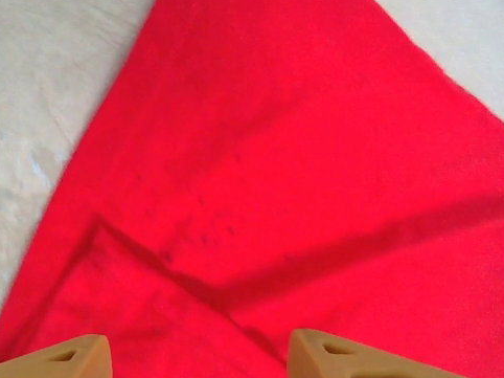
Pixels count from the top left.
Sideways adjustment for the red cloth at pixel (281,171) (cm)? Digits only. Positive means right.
+5
